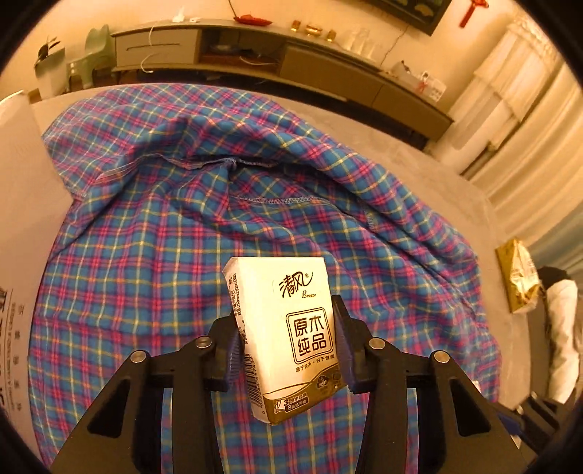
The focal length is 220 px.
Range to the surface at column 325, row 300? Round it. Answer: roughly 10 cm
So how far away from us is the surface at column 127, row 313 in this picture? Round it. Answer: roughly 11 cm
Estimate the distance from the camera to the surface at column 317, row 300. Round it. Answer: roughly 10 cm
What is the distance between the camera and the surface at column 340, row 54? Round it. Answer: roughly 86 cm
